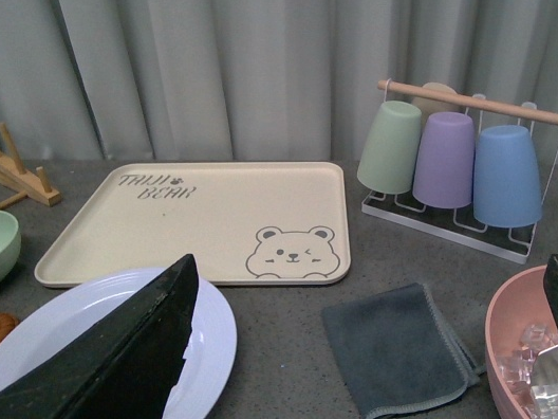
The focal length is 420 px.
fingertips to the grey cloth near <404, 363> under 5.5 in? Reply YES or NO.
NO
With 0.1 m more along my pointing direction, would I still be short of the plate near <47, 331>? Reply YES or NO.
YES
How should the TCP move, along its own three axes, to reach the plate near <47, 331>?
left by 28.0 cm, then down by 26.7 cm, then forward by 19.4 cm
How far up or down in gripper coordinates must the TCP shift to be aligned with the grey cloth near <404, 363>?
down by 28.8 cm
